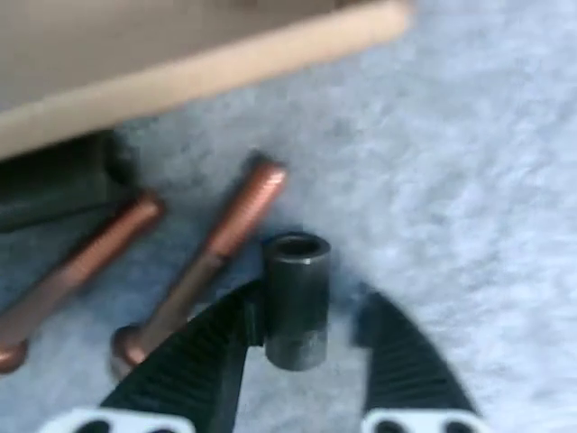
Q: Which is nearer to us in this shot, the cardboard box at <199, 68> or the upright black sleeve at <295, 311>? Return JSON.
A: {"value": "cardboard box"}
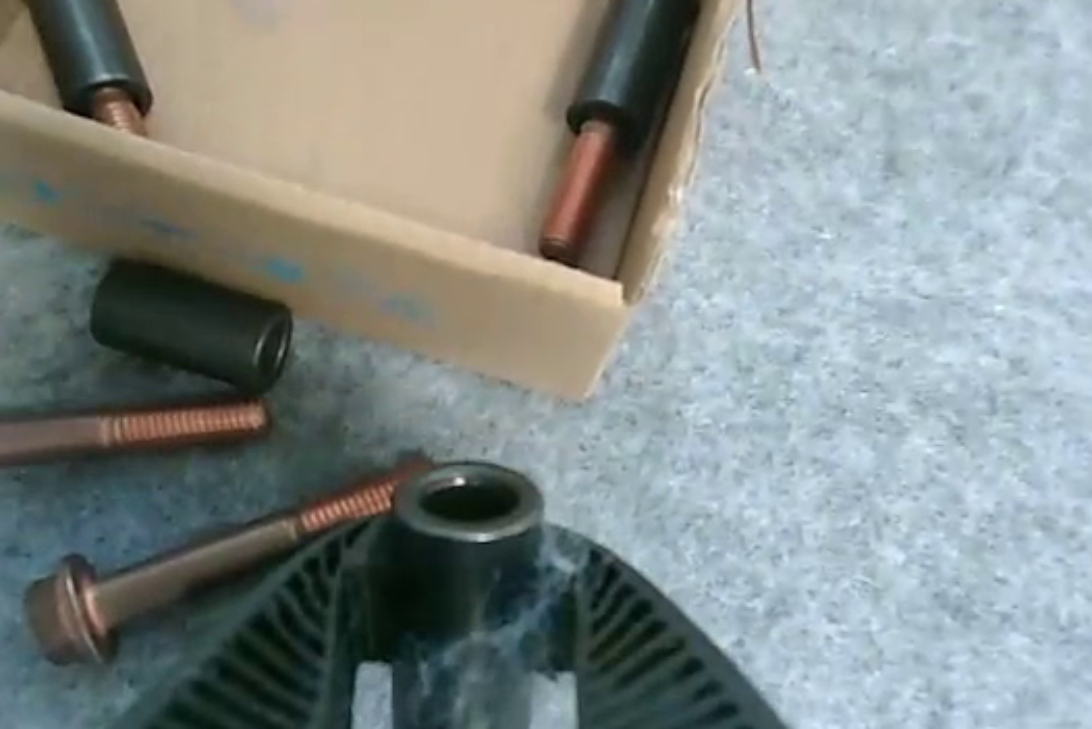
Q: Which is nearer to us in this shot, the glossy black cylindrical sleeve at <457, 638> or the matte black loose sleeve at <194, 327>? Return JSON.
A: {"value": "glossy black cylindrical sleeve"}
